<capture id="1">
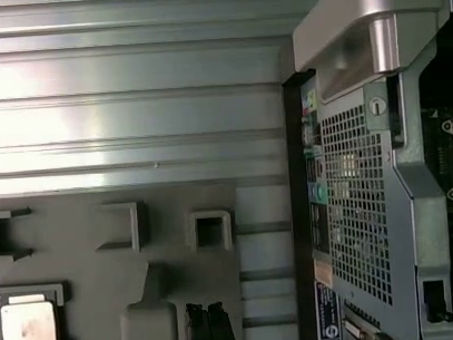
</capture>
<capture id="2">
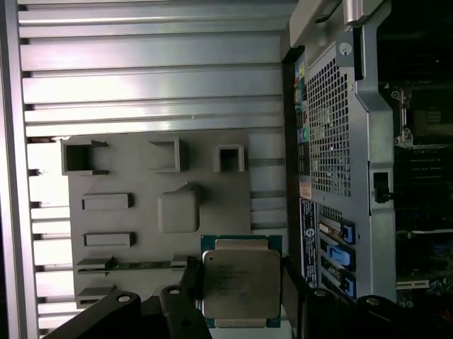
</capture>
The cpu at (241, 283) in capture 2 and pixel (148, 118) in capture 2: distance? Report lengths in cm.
25.0cm

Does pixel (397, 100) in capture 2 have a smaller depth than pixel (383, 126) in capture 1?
no

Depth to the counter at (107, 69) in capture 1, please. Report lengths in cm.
36.4cm

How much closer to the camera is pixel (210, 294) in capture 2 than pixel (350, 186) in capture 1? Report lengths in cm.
13.5cm

